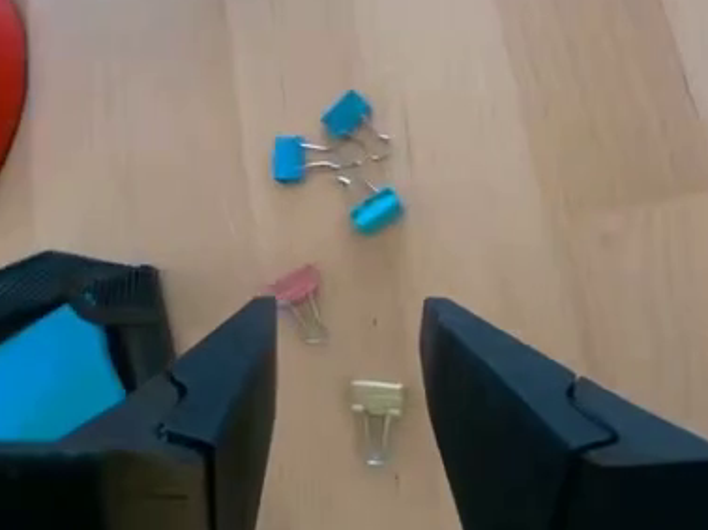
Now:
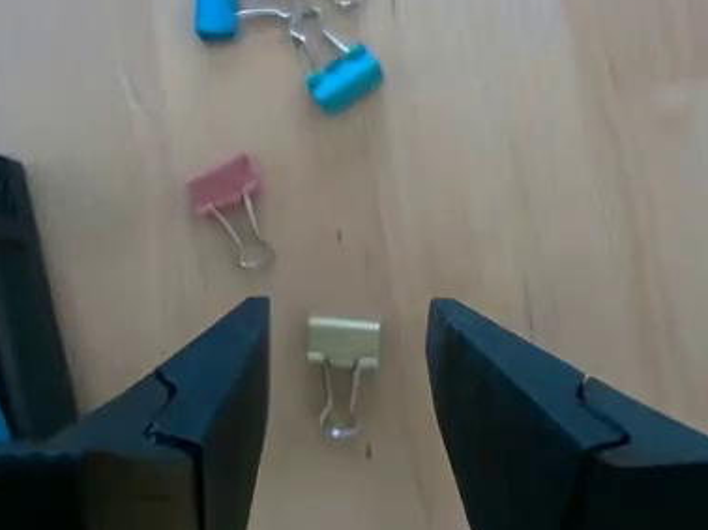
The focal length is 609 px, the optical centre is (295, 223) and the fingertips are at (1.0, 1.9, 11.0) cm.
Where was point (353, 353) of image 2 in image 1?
[384, 405]
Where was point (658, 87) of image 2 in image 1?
[600, 215]
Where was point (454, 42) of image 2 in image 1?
[453, 183]
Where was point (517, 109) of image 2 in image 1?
[499, 232]
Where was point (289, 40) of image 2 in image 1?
[338, 183]
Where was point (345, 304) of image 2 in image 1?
[378, 371]
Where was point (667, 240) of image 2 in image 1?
[610, 331]
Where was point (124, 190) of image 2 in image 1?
[226, 288]
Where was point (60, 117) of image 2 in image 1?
[183, 237]
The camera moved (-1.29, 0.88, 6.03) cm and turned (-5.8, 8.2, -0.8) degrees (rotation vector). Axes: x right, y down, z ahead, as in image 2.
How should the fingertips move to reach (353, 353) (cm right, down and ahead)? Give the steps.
Same point in image 1: (384, 405)
Lens distortion: small
Without the rotation = (384, 405) rotated by (5.8, -8.2, 0.8) degrees = (293, 339)
Shift in x = 293 - 353 = -60 px
Pixels from centre = 293 - 295 = -2 px
Depth = (focal length * move right - pixels from centre * move ahead) / shift = (609 * (-1.29) - (-2) * 6.03) / (-60) = (-785.61 - (-12.06)) / (-60) = -773.55 / (-60) = 12.9 cm
Right of the camera = (x - centre x) * depth / focal length = (353 - 295) * 12.9 / 609 = 1.2 cm
Down from the camera = (y - centre y) * depth / focal length = (353 - 223) * 12.9 / 609 = 2.8 cm
Offset = (right, down, depth) - fingertips = (1.2, 2.8, 12.9) - (1.0, 1.9, 11.0) = (0.2, 0.9, 1.9) cm
Between the fingers? no
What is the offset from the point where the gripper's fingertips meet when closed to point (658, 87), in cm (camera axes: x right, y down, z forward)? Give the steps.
Same point in image 1: (600, 215)
Lens distortion: small
Without the rotation = (600, 215) rotated by (5.8, -8.2, 0.8) degrees = (499, 159)
Shift in x = 499 - 658 = -159 px
Pixels from centre = 499 - 295 = 204 px
Depth = (focal length * move right - pixels from centre * move ahead) / shift = (609 * (-1.29) - 204 * 6.03) / (-159) = (-785.61 - 1230.12) / (-159) = -2015.73 / (-159) = 12.7 cm
Right of the camera = (x - centre x) * depth / focal length = (658 - 295) * 12.7 / 609 = 7.6 cm
Down from the camera = (y - centre y) * depth / focal length = (87 - 223) * 12.7 / 609 = -2.8 cm
Offset = (right, down, depth) - fingertips = (7.6, -2.8, 12.7) - (1.0, 1.9, 11.0) = (6.6, -4.7, 1.7) cm
Between the fingers? no
